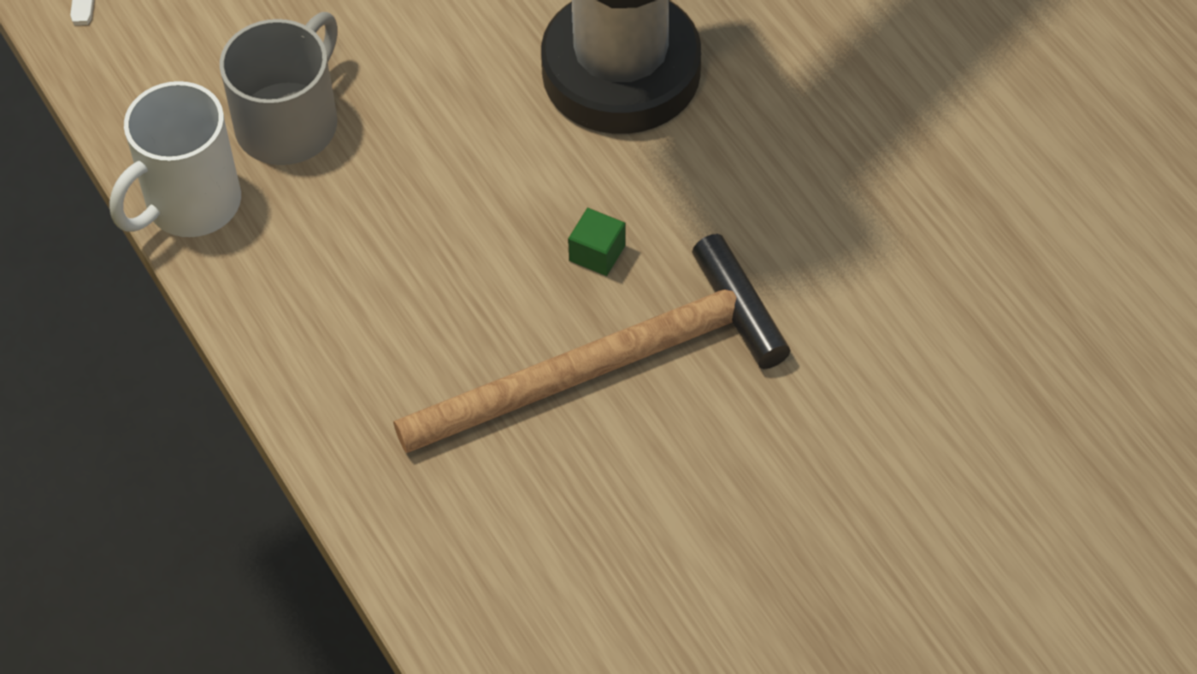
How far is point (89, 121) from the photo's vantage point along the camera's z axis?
1984mm

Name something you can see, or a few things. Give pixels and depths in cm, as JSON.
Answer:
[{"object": "hammer", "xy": [615, 351], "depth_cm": 183.2}]

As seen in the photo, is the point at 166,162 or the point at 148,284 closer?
the point at 166,162

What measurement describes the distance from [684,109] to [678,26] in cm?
6.5

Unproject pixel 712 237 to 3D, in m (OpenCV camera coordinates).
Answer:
(0.085, -0.074, 1.881)

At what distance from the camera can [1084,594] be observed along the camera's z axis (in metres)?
1.745

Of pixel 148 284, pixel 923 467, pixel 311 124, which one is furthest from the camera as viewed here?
pixel 148 284

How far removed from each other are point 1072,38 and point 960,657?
558 mm

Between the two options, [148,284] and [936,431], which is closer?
[936,431]

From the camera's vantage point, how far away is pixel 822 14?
203.0 cm

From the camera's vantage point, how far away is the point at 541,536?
1.777 m

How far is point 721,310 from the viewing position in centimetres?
185.0

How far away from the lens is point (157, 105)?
1.891 meters

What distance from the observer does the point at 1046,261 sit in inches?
74.67

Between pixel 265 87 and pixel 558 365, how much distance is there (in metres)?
0.363

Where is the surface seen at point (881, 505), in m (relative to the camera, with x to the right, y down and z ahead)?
(0.200, 0.119, 1.786)

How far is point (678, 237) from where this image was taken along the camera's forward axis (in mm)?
1914

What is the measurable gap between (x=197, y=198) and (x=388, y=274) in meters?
0.153
